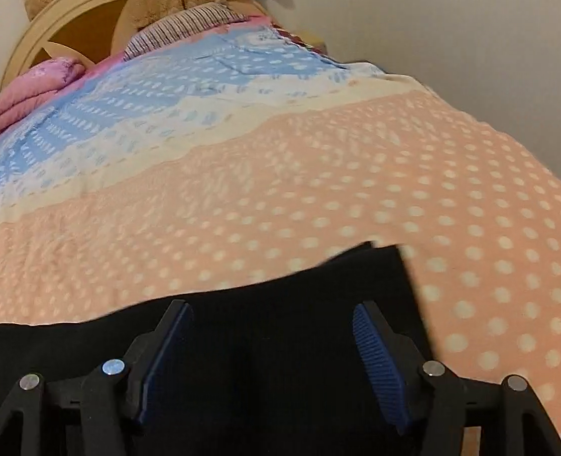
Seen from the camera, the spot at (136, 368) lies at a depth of 8 cm.
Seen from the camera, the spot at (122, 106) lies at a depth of 64 cm.
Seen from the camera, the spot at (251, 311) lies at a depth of 17 cm.
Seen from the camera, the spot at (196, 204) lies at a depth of 29 cm.
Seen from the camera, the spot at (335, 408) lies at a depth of 12 cm.
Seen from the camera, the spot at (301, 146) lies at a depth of 31 cm.
